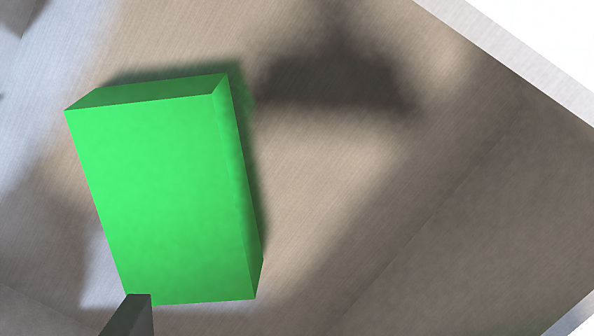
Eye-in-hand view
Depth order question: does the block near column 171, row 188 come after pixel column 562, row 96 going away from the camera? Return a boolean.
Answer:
true
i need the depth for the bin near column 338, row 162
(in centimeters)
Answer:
18.4 centimeters
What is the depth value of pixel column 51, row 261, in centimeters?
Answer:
21.1 centimeters
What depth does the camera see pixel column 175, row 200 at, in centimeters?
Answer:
16.7 centimeters
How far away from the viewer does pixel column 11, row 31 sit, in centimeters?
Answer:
16.2 centimeters
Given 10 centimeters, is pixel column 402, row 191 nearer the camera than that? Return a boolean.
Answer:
false
